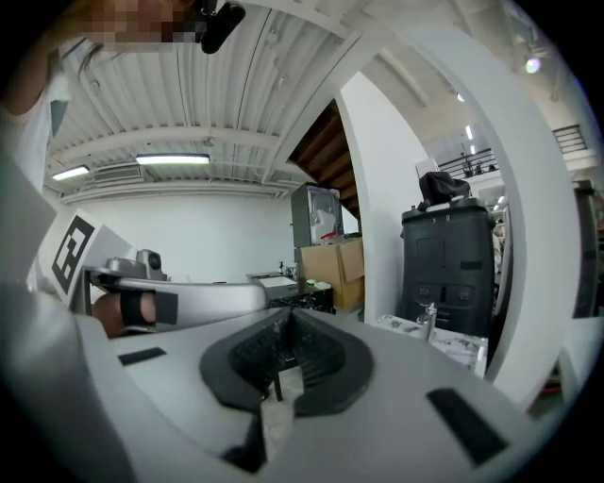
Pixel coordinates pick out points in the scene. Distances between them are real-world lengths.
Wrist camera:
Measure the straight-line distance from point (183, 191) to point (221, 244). 4.7 ft.
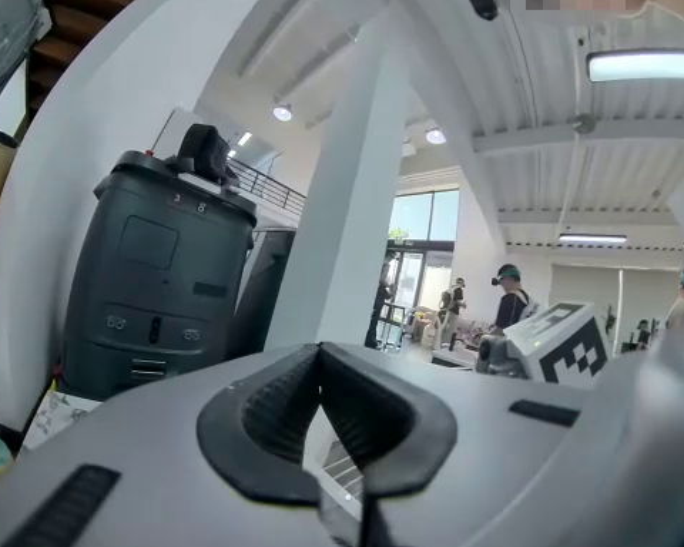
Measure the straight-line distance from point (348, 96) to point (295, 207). 19.0 ft.
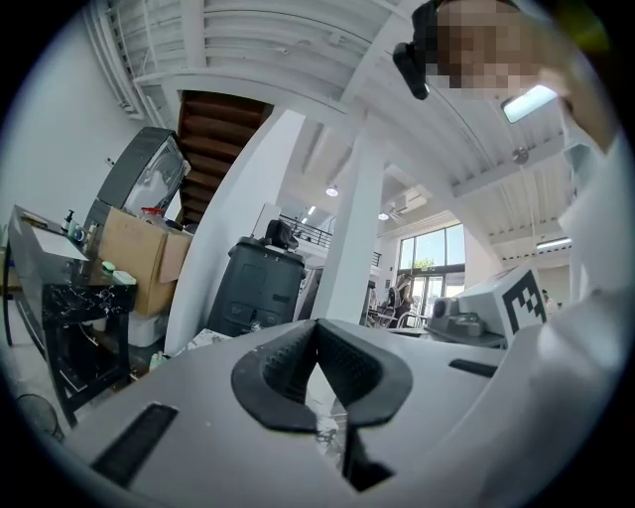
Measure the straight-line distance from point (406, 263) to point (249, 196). 21.6 ft.
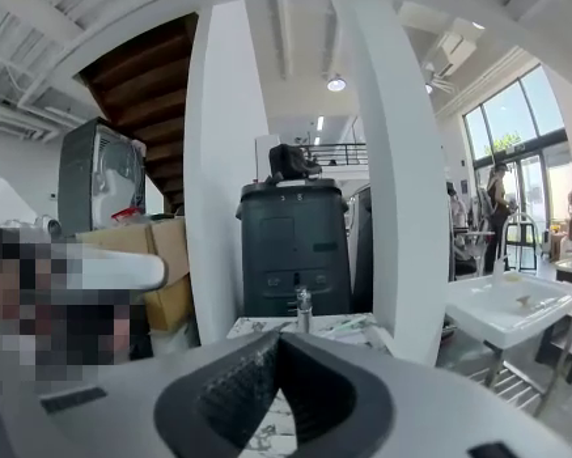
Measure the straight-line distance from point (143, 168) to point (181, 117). 2.4 ft.
